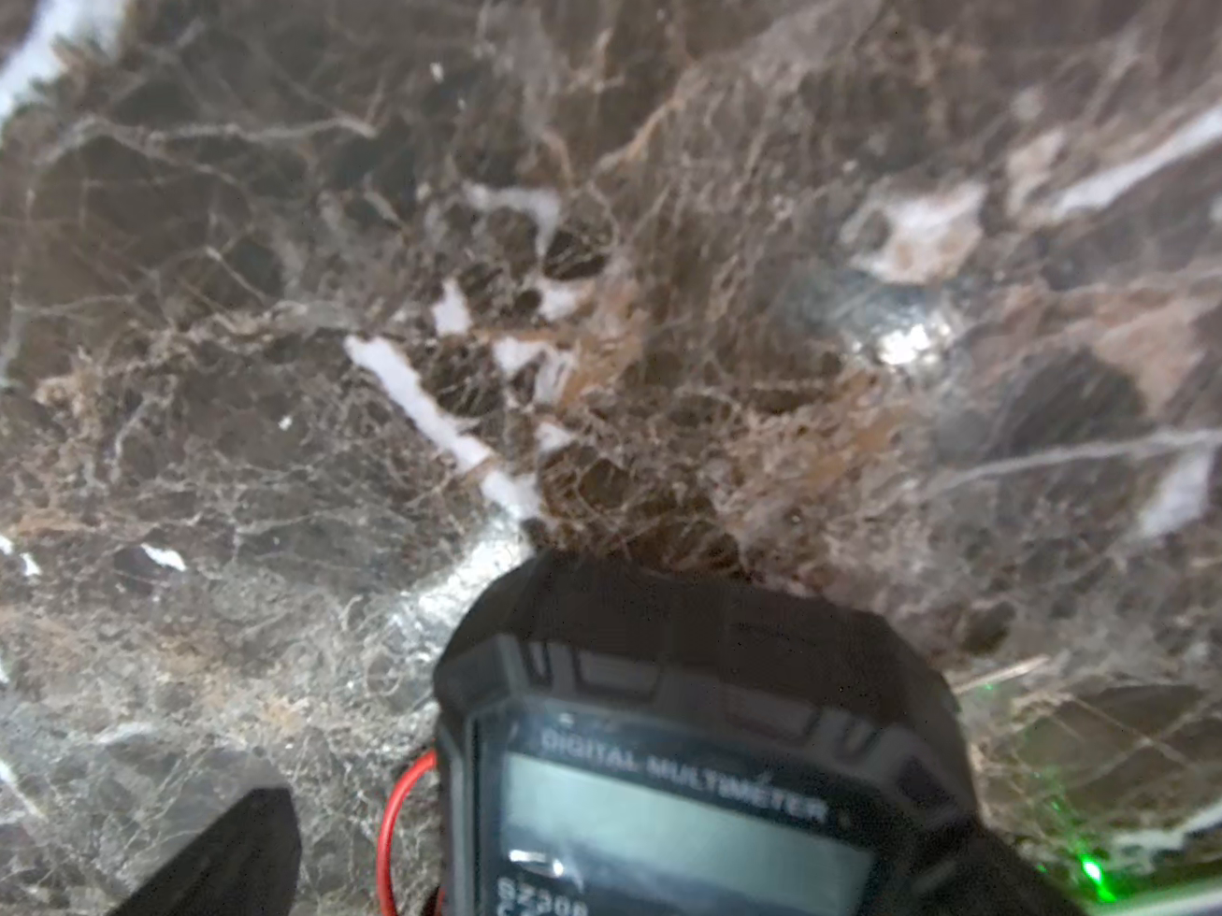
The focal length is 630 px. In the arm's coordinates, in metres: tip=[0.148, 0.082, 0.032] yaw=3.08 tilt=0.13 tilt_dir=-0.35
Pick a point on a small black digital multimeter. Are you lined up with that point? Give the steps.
Small black digital multimeter: at (678, 837)
Going straight down, the gripper lands at: (593, 825)
Gap right in the image ≈ 0.011 m
Gap up in the image ≈ 0.014 m
Image right, in the arm's axes = (cos(yaw), sin(yaw)) = (cos(3.08), sin(3.08)) = (-0.998, 0.062)
Image up, in the arm's axes = (-sin(yaw), cos(yaw)) = (-0.062, -0.998)
Move = gap right * image right + gap up * image up = 0.011 * (-0.998, 0.062) + 0.014 * (-0.062, -0.998) = (-0.012, -0.013) m
New position = tip + move = (0.148, 0.082) + (-0.012, -0.013) = (0.136, 0.069) m
Distance to move = sqrt((-0.012)^2 + (-0.013)^2) = 0.018 m
Lined up (within 0.02 m)? 0.018 < 0.02, so yes
